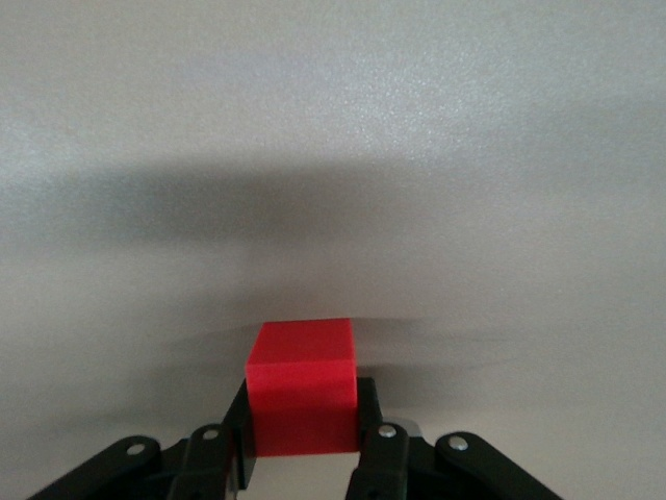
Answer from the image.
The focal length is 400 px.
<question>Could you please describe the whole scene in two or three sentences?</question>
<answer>A red cube is positioned between the two black fingers of a gripper at the bottom of the view. Behind it is a plain, pale grey surface with soft shadows and a faint sheen. Nothing else is visible on the surface.</answer>
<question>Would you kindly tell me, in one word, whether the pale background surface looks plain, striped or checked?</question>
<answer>Plain</answer>
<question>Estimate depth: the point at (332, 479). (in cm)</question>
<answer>17.2 centimetres.</answer>
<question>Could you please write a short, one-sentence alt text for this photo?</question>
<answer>A black two-fingered gripper with a red cube between its fingers against a pale grey surface.</answer>
